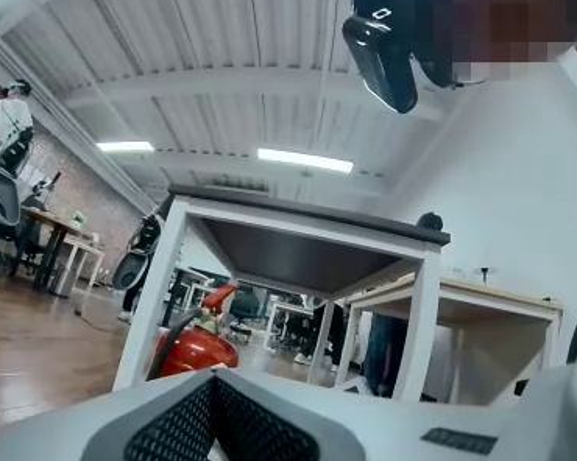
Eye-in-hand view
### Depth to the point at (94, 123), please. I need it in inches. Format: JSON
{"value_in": 129.1}

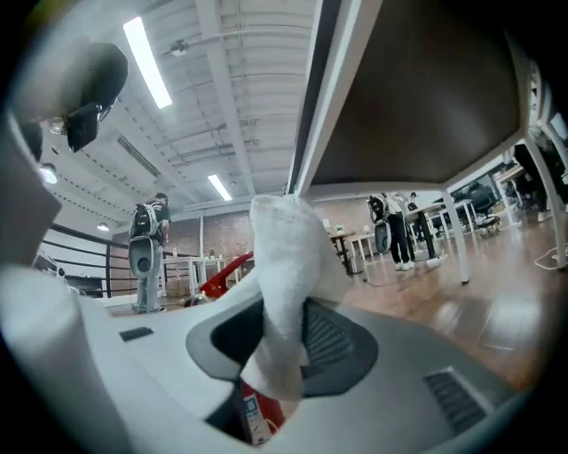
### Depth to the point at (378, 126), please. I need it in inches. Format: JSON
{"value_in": 8.8}

